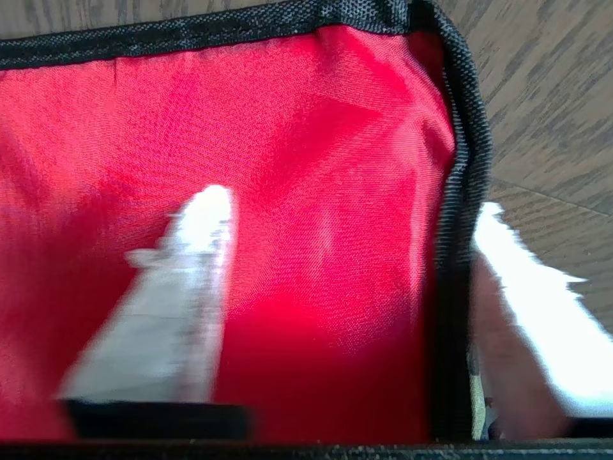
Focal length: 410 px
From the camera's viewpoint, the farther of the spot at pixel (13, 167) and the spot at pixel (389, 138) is the spot at pixel (13, 167).
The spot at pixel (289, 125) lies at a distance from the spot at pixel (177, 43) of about 0.047 meters.
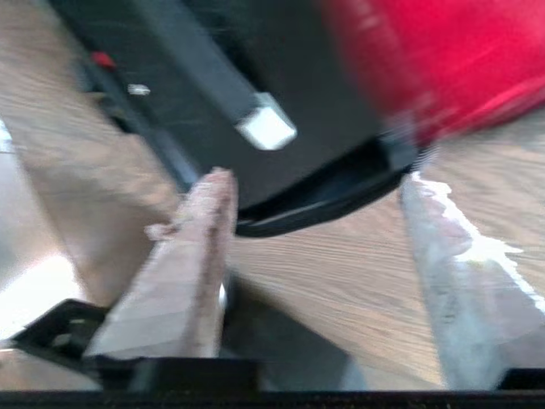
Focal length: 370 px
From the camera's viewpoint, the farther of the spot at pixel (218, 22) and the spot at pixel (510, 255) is the spot at pixel (510, 255).
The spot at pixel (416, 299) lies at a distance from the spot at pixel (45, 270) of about 0.788 meters.
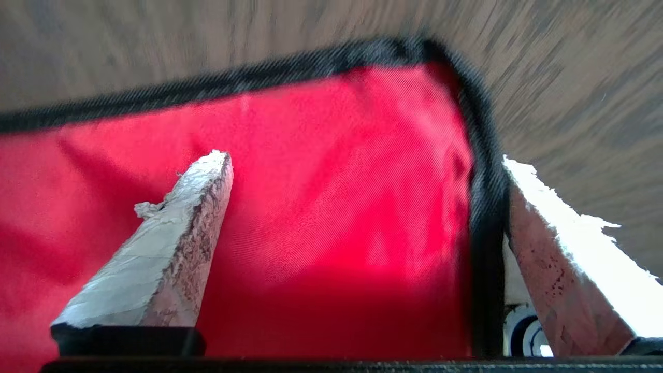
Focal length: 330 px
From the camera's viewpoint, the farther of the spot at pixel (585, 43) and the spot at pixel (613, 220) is the spot at pixel (613, 220).
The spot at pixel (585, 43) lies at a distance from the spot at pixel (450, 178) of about 0.068 meters.
